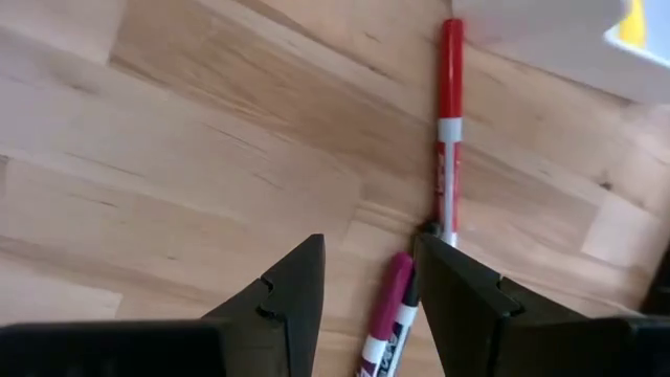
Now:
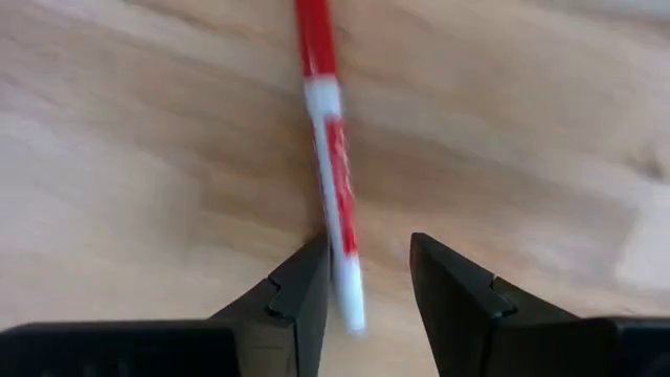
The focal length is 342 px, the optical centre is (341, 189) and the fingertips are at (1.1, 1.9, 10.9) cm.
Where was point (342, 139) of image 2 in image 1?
[460, 158]
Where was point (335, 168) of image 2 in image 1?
[455, 175]
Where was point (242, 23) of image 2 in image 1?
[404, 75]
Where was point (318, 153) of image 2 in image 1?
[445, 166]
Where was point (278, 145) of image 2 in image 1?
[414, 157]
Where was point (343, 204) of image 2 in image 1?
[454, 197]
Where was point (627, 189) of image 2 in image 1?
[593, 195]
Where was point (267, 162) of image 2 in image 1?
[405, 168]
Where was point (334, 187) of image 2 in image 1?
[452, 187]
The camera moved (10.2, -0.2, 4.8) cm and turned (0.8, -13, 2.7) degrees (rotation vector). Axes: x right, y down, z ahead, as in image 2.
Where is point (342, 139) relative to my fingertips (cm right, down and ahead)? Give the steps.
Same point in image 1: (460, 158)
Lens distortion: small
Without the rotation = (460, 158) rotated by (-0.8, 13, -2.7) degrees = (554, 151)
Parallax in x = 554 - 342 = 212 px
Pixels from centre = 554 - 341 = 213 px
Depth = (focal length * move right - pixels from centre * move ahead) / parallax = (342 * 10.2 - 213 * 4.8) / 212 = (3488.4 - 1022.4) / 212 = 2466 / 212 = 11.6 cm
Right of the camera = (x - centre x) * depth / focal length = (342 - 341) * 11.6 / 342 = 0.0 cm
Down from the camera = (y - centre y) * depth / focal length = (139 - 189) * 11.6 / 342 = -1.7 cm
From the fingertips = (right, down, depth) - fingertips = (0.0, -1.7, 11.6) - (1.1, 1.9, 10.9) = (-1.1, -3.6, 0.7) cm
Between the fingers? no
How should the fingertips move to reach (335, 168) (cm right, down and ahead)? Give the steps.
Same point in image 1: (455, 175)
Lens distortion: small
Without the rotation = (455, 175) rotated by (-0.8, 13, -2.7) degrees = (549, 171)
Parallax in x = 549 - 335 = 214 px
Pixels from centre = 549 - 341 = 208 px
Depth = (focal length * move right - pixels from centre * move ahead) / parallax = (342 * 10.2 - 208 * 4.8) / 214 = (3488.4 - 998.4) / 214 = 2490 / 214 = 11.6 cm
Right of the camera = (x - centre x) * depth / focal length = (335 - 341) * 11.6 / 342 = -0.2 cm
Down from the camera = (y - centre y) * depth / focal length = (168 - 189) * 11.6 / 342 = -0.7 cm
From the fingertips = (right, down, depth) - fingertips = (-0.2, -0.7, 11.6) - (1.1, 1.9, 10.9) = (-1.3, -2.6, 0.7) cm
Between the fingers? no
